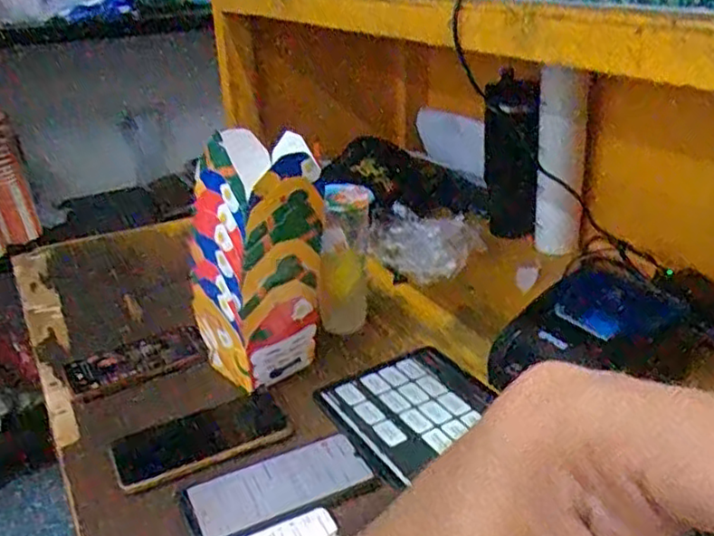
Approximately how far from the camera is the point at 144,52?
177.1cm

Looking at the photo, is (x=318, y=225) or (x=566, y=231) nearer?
(x=318, y=225)

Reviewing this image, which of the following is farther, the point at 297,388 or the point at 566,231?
the point at 566,231

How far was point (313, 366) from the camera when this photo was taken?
2.607ft

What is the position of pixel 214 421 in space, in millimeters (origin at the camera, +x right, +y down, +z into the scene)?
(-156, 169, 744)

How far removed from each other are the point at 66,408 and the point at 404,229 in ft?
1.757

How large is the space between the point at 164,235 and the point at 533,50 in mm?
755

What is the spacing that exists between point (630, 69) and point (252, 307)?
0.421 meters

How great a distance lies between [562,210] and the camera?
1.031 meters

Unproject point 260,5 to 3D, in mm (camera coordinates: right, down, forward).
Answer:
(-153, -413, 1068)

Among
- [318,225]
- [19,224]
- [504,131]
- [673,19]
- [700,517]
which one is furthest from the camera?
[19,224]

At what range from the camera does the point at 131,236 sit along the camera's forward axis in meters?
1.098

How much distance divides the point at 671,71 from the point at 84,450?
24.61 inches

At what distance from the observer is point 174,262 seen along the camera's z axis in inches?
44.45

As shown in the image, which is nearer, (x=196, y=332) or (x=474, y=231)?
(x=196, y=332)

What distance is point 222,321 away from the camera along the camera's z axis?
75.5 cm

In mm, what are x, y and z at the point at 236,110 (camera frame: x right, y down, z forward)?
(-209, -274, 1175)

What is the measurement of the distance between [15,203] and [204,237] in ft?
3.700

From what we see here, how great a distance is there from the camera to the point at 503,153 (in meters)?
1.057

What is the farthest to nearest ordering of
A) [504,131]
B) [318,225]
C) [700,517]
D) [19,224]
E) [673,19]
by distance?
[19,224], [504,131], [318,225], [673,19], [700,517]

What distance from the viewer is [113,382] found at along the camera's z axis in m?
0.784

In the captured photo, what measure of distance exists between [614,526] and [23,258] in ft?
3.764

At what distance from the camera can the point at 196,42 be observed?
1.722 meters
